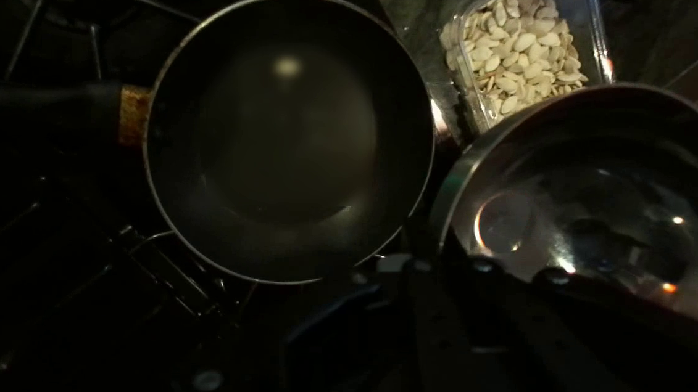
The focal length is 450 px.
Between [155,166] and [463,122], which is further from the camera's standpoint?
[463,122]

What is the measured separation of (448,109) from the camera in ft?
1.466

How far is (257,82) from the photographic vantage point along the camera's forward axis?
331mm

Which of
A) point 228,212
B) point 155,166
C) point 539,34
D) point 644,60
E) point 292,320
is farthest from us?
point 644,60

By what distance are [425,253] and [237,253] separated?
0.231 metres

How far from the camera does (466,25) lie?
1.356ft

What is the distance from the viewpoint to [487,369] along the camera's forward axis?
8.8cm

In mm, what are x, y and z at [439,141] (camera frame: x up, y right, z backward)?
(54, 89, -448)

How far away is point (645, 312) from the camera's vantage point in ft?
0.350

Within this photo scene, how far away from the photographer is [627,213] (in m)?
0.189

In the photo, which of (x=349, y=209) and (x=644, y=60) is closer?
(x=349, y=209)

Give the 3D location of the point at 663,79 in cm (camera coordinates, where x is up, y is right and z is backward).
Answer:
(12.8, 34.3, -50.3)

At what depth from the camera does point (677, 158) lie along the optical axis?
0.171 metres

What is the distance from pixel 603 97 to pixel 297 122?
0.746 ft

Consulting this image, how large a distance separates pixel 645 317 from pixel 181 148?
291 mm

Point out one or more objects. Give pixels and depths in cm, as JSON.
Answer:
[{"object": "black pan", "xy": [289, 139], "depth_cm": 34.6}]

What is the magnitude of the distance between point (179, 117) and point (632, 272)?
279mm

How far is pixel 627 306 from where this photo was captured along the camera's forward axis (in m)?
0.110
